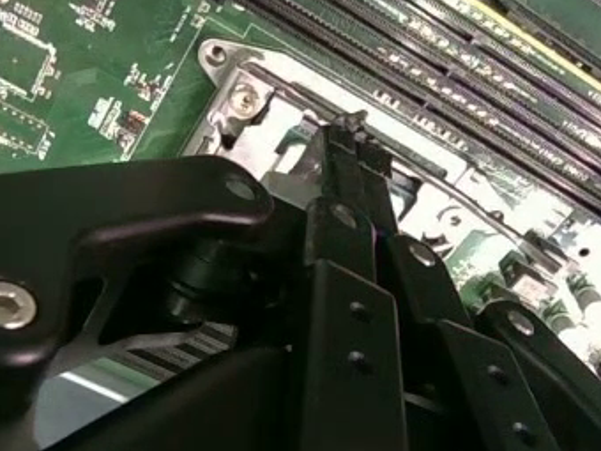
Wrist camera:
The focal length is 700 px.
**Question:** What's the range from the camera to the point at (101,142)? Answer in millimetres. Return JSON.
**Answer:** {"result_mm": 197}

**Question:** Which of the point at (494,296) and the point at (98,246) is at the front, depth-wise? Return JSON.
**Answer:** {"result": "point at (98,246)"}

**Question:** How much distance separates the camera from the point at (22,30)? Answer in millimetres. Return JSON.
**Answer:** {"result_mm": 181}

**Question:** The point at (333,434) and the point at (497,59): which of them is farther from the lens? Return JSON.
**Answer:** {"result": "point at (497,59)"}

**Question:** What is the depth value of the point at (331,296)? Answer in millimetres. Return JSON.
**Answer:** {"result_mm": 95}

